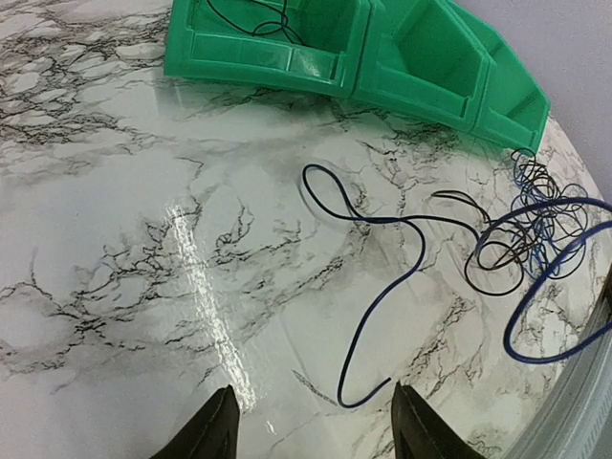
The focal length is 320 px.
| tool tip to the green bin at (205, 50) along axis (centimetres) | 12.5 |
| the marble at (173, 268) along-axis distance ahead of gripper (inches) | 2.4 |
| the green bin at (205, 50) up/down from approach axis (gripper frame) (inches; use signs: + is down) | -4.7 |
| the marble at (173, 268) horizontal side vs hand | left |
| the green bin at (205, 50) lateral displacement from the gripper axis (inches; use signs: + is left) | 2.5 |
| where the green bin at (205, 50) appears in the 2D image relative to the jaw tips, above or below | above |
